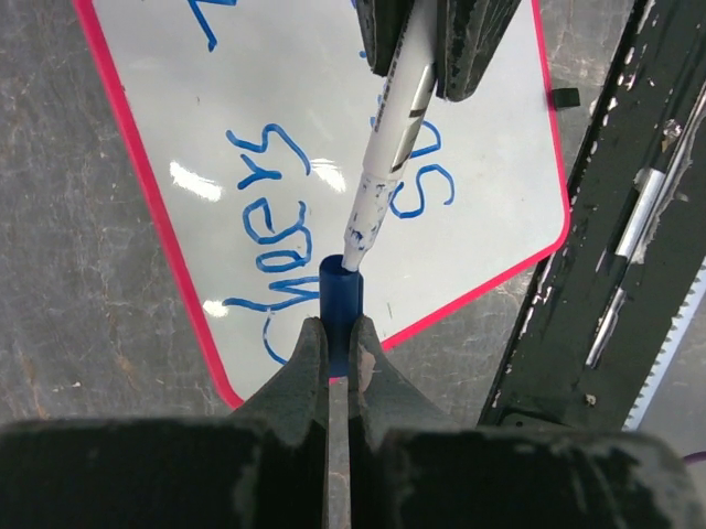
[request] Give the depth of the spot at pixel (49, 29) relative to the camera.
[reply] Looks like 368 mm.
[request] Which of the two, the spot at pixel (386, 162) or the spot at pixel (307, 141), is further from the camera?
[reply] The spot at pixel (307, 141) sits farther back.
[request] From where this photo was taken, how far away is the spot at pixel (366, 236)?
[reply] The spot at pixel (366, 236) sits about 119 mm away.
[request] Next, the distance between the spot at pixel (366, 236) and the spot at pixel (628, 168).
[reply] roughly 329 mm
[request] For this photo, is the spot at pixel (213, 348) or the spot at pixel (559, 159) closer to the camera?
[reply] The spot at pixel (213, 348) sits closer.
[request] Estimate depth: the spot at pixel (628, 168).
[reply] About 366 mm from the camera.
[request] Using depth, how far is the spot at pixel (49, 29) from the spot at pixel (213, 348)?
[reply] About 325 mm.
